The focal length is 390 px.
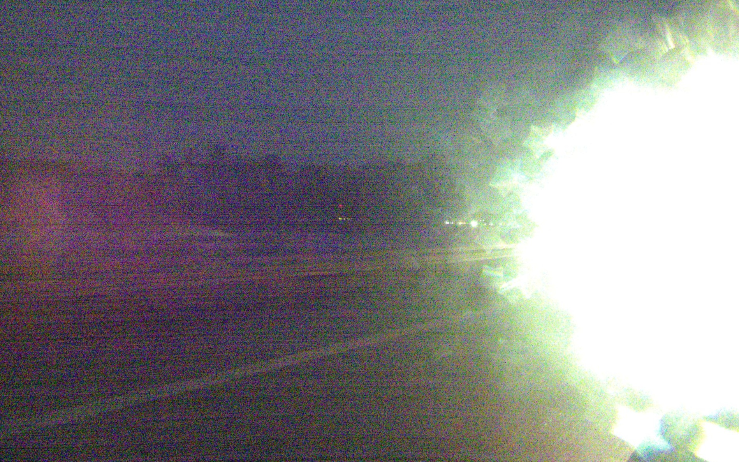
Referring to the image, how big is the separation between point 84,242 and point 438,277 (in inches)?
2402

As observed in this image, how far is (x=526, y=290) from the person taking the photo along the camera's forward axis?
9.80 metres

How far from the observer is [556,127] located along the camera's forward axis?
223 cm

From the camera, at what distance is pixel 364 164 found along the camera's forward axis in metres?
2.42

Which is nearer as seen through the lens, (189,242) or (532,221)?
(532,221)

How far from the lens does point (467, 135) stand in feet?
8.12

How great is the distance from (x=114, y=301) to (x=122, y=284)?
1.34ft

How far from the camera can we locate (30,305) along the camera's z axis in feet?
20.0

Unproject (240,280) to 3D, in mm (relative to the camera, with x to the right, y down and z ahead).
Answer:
(-2817, 1047, 8426)

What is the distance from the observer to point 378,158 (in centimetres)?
254

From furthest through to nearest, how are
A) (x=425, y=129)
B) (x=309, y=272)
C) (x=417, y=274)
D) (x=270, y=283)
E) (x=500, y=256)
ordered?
(x=500, y=256) > (x=417, y=274) > (x=309, y=272) > (x=270, y=283) > (x=425, y=129)

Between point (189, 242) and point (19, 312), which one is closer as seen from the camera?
point (19, 312)

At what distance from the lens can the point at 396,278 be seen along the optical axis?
11119mm

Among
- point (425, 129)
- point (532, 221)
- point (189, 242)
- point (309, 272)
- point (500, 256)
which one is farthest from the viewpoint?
point (189, 242)

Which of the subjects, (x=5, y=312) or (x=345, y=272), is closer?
(x=5, y=312)

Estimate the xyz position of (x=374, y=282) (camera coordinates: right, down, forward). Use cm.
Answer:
(14, 134, 1051)

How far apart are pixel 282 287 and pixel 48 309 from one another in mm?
4122

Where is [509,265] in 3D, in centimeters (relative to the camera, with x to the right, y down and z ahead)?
(558, 132, 1549)

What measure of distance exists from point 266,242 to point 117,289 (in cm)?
6121

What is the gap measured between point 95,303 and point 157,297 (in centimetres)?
95

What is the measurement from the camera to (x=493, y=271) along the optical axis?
47.1 feet

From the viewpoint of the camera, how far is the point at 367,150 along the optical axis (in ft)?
7.14

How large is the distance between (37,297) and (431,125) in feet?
22.8
